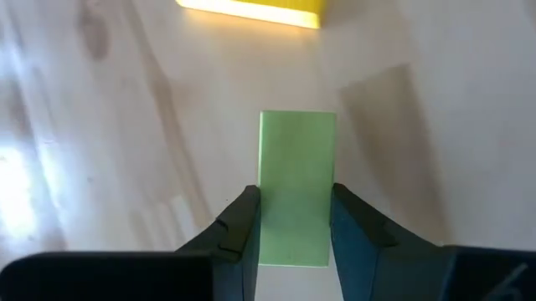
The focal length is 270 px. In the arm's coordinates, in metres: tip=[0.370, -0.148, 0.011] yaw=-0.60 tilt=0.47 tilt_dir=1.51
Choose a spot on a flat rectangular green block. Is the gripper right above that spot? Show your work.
Flat rectangular green block: at (298, 150)
Where the gripper would land: (295, 200)
Gap right in the picture ≈ 0.003 m
Gap up in the picture ≈ 0.020 m
Picture right, in the arm's axes = (cos(yaw), sin(yaw)) = (cos(-0.60), sin(-0.60)) = (0.825, -0.565)
Picture up, in the arm's axes = (-sin(yaw), cos(yaw)) = (0.565, 0.825)
Move = gap right × picture right + gap up × picture up = 0.003 × (0.825, -0.565) + 0.020 × (0.565, 0.825) = (0.014, 0.015) m
Goal = tip + move = (0.370, -0.148) + (0.014, 0.015) = (0.384, -0.133) m
Distance to move = √(0.014² + 0.015²) = 0.021 m
Lined up (within 0.02 m)? 0.021 ≥ 0.02, so no
